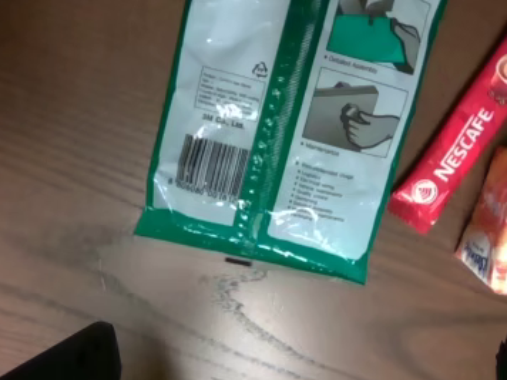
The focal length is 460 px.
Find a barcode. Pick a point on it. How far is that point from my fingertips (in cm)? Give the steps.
Where the fingertips would meet: pixel (301, 349), depth ≈ 9.5 cm
Barcode: pixel (211, 161), depth ≈ 25.5 cm
Forward = object depth − fingertip depth = 25.5 − 9.5 = 16.0 cm
Right of the fingertips ≈ -5.1 cm
Down from the fingertips ≈ -4.7 cm
Total distance = √(forward² + right² + down²) = √(16.0² + (-5.1)² + (-4.7)²) = 17.4 cm
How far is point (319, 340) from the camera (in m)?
0.301
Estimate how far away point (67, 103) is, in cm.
25.8
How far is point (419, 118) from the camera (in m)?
0.270
